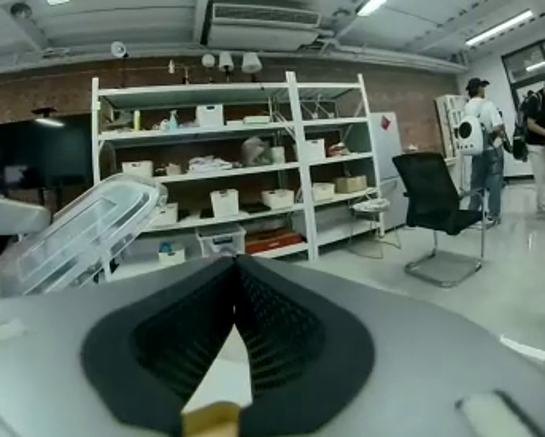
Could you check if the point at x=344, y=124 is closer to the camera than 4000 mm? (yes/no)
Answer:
yes
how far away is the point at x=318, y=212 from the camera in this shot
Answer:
298.3 cm or so.
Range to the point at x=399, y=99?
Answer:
It's 333.6 cm away.
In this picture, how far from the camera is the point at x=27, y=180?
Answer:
Roughly 160.8 cm from the viewpoint.
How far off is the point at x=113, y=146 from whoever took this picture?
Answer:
210.6 cm or so.
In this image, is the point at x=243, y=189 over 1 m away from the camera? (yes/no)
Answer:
yes
